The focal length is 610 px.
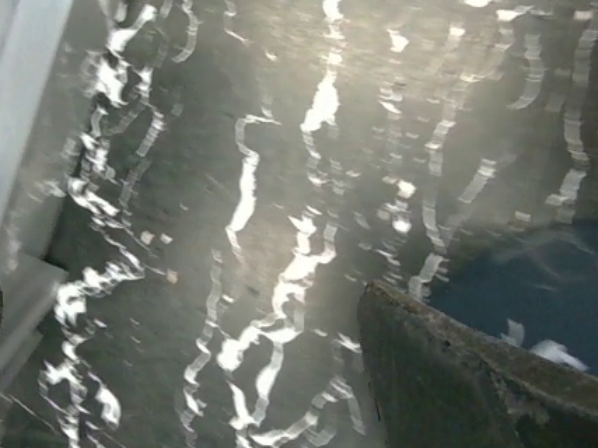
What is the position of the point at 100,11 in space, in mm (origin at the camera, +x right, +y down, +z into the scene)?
(-102, -110, 298)

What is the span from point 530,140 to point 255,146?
15.3cm

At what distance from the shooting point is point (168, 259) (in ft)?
1.19

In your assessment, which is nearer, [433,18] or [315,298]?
[433,18]

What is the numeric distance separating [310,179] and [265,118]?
0.04 metres

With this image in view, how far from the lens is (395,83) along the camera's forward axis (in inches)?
13.79

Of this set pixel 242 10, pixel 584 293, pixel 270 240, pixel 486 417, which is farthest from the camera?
pixel 270 240

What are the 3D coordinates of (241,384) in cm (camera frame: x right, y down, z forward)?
(-3.8, 10.3, 38.9)

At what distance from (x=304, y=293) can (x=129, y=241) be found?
0.11m

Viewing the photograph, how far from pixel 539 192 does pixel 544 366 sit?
29.0 cm

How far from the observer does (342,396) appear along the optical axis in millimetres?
398

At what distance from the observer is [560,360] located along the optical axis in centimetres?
26.5

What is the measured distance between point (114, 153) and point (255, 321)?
13.5 centimetres

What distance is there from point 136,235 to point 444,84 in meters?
0.20

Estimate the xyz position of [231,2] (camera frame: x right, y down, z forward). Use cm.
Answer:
(-3.7, -12.2, 32.9)

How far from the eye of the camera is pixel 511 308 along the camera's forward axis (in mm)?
312

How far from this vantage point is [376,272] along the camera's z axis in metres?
0.38

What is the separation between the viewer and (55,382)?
1.234 feet

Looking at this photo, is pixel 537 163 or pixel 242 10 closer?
pixel 242 10

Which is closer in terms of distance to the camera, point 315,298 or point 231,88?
point 231,88

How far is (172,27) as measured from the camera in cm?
32.9

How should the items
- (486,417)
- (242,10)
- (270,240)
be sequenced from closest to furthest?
1. (486,417)
2. (242,10)
3. (270,240)

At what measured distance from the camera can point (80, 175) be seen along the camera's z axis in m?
0.34
